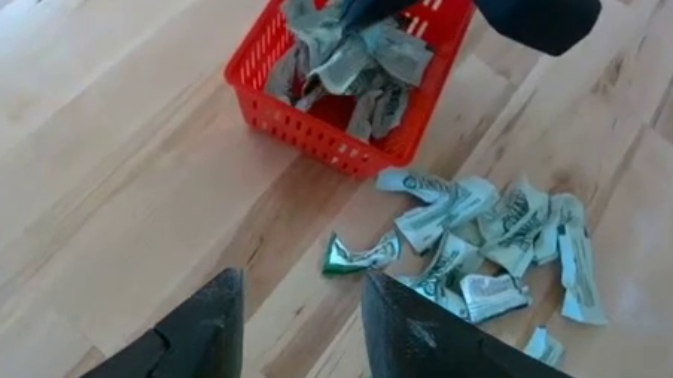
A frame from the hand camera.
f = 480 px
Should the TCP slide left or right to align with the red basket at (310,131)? Confirmed: right.
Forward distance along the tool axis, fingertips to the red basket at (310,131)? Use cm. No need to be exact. About 19 centimetres, forward only.
